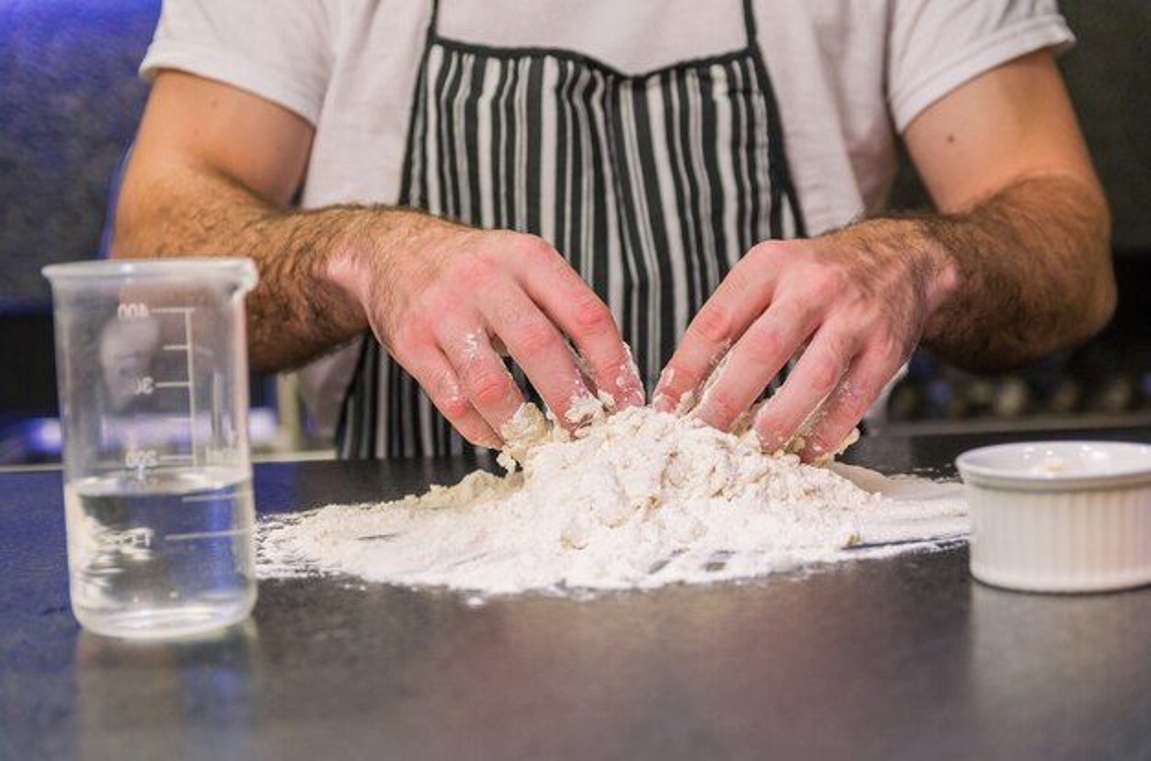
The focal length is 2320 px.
1. The measuring beaker at 155,442, the pile of flour: bigger? Use a full sentence.
Of the two objects, the measuring beaker at 155,442 and the pile of flour, the larger is the pile of flour.
2. How much jaw opening does the measuring beaker at 155,442 require in centimetres? Use a full sentence.
The measuring beaker at 155,442 measures 6.6 cm across.
3. Estimate the distance between the camera and the pile of flour. Measure in centimetres. Use a full sentence.
In camera coordinates, the pile of flour has a depth of 95.5 cm.
4. The measuring beaker at 155,442 is how far from the camera in centimetres? Use a full sentence.
In this image, the depth of the measuring beaker at 155,442 is roughly 85.4 cm.
